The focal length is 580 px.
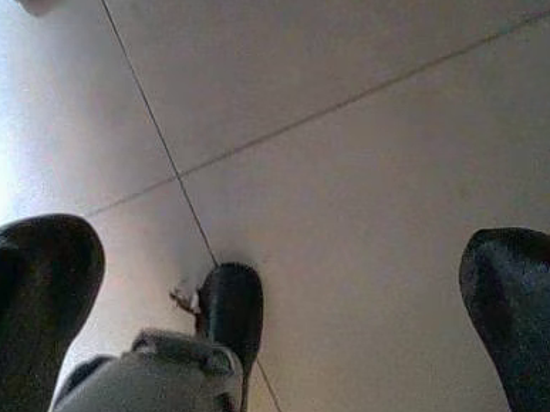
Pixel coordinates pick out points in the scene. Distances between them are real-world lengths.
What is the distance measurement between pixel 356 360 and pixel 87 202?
0.341 metres

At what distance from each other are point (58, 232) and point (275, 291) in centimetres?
54.4

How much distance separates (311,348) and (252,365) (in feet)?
0.227

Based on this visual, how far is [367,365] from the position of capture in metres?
0.623

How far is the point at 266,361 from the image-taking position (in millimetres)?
628

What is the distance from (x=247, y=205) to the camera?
0.623 m

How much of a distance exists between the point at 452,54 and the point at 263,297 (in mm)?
326

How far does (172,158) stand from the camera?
24.75 inches

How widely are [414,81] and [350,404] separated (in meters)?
0.351

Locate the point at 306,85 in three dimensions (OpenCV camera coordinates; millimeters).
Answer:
(33, -129, 624)

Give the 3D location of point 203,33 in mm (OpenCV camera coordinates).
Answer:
(-78, -188, 625)

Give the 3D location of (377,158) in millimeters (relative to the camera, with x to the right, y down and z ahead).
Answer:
(106, -50, 613)

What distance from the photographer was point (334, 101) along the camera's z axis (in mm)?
624

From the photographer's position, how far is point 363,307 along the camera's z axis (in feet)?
2.037

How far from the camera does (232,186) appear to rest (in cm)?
62.4

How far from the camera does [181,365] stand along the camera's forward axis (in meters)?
0.305

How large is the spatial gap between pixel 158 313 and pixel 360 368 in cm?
22.7

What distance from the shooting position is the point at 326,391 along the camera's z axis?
0.626 m
